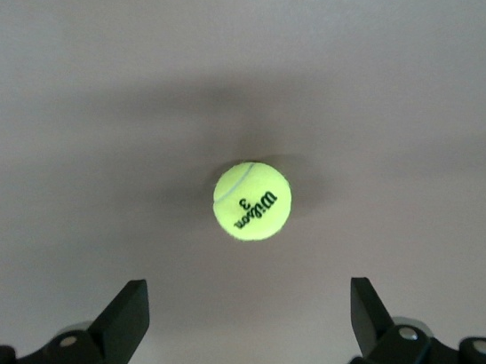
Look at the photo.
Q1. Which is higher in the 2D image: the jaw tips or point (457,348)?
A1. the jaw tips

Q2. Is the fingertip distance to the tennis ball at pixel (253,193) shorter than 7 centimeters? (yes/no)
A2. no

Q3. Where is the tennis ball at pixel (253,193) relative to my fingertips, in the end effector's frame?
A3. 0.3 centimeters left, 2.0 centimeters up and 11.0 centimeters forward

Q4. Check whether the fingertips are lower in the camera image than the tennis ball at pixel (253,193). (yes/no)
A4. yes

